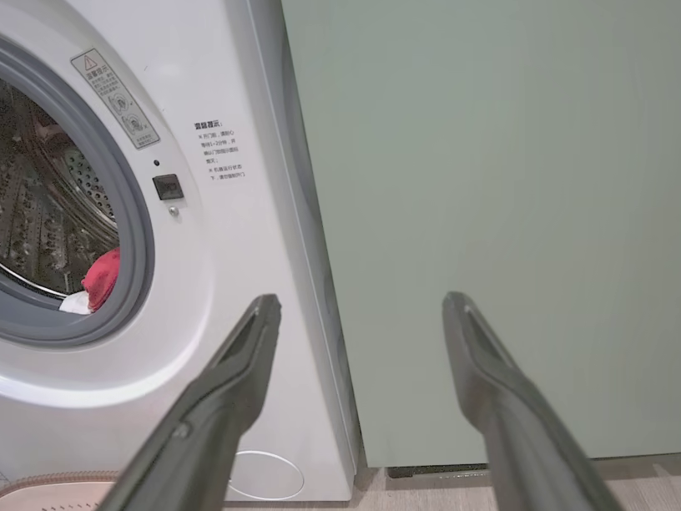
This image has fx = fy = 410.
Question: For the surface at <511, 90> and the surface at <591, 245>, which is farther from the camera?
Answer: the surface at <591, 245>

Question: Taking the surface at <352, 26> as the closer one, how much farther is the surface at <40, 156>?
Answer: 41.5 cm

Question: From where this photo was taken, how far away is the surface at <110, 447>?
Answer: 55.4 cm

